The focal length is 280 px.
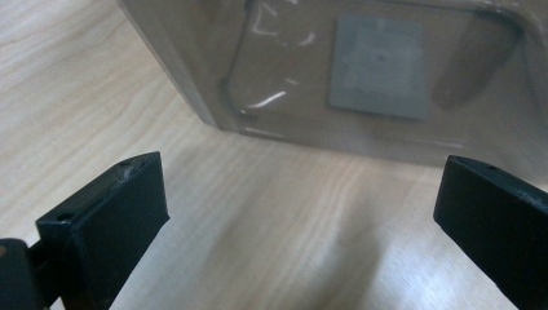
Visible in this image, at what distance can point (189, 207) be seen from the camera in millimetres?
129

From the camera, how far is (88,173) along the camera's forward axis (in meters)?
0.136

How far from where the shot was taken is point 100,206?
62 millimetres

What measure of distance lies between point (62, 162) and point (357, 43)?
174mm

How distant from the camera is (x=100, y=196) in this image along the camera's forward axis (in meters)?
0.064

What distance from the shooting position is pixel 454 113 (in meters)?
0.145

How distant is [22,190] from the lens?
5.21 inches

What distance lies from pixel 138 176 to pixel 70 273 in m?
0.027

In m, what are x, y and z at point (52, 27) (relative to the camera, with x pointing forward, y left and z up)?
(0.177, 0.141, 0.081)

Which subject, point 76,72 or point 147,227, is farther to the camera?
point 76,72

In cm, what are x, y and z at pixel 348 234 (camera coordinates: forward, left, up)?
(12.4, -3.3, -3.5)

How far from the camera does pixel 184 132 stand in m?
0.145

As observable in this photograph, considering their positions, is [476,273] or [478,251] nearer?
[478,251]

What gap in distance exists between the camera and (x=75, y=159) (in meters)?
0.139

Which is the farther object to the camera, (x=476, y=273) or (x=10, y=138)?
(x=10, y=138)

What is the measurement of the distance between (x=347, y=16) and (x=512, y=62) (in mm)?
101

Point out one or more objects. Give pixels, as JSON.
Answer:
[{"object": "container", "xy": [361, 71]}]

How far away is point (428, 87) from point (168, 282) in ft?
0.536
